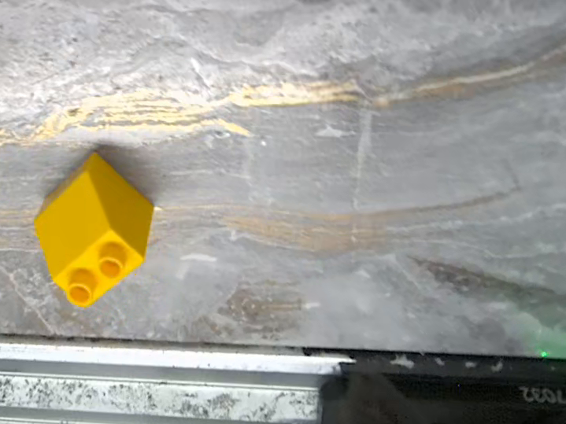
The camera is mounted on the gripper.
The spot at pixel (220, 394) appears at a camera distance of 10.1 inches.
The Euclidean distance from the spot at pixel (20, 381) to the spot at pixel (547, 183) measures 9.1 inches.
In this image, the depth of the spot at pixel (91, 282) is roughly 7.0 inches.
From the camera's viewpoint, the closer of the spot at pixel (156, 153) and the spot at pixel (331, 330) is the spot at pixel (156, 153).
